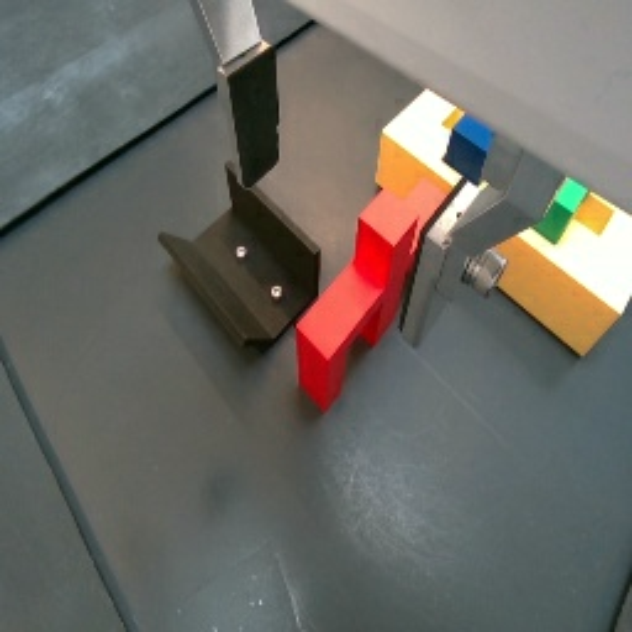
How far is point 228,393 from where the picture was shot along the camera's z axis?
1.043 ft

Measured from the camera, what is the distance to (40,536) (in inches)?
9.82

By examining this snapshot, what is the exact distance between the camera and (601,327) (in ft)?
0.987

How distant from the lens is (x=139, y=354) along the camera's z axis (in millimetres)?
333

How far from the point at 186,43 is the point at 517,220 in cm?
48.4

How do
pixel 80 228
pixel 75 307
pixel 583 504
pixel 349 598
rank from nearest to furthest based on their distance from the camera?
pixel 349 598 < pixel 583 504 < pixel 75 307 < pixel 80 228

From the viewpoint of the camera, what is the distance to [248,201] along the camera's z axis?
1.184 ft

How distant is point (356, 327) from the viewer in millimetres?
271

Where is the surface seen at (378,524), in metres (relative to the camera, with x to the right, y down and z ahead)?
(0.050, 0.113, 0.275)

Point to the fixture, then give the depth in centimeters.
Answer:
(243, 270), 36.3 centimeters

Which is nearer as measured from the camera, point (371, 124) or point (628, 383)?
point (628, 383)

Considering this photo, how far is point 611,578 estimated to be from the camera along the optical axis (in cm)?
26.0

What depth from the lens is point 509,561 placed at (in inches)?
10.41

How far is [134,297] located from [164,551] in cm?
17.5

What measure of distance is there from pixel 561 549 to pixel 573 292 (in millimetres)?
146

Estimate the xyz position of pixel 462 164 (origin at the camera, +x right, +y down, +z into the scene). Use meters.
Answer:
(0.137, -0.101, 0.342)

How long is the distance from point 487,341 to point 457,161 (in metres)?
0.123

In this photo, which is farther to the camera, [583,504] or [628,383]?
[628,383]
